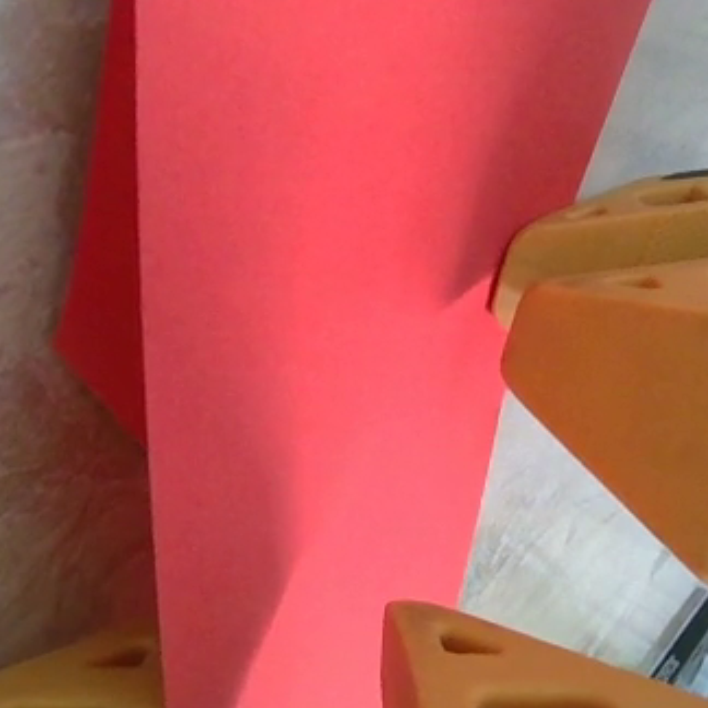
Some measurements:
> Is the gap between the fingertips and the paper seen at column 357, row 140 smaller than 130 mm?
yes
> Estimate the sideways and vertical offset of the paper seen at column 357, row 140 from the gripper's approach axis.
7 mm right, then 50 mm up
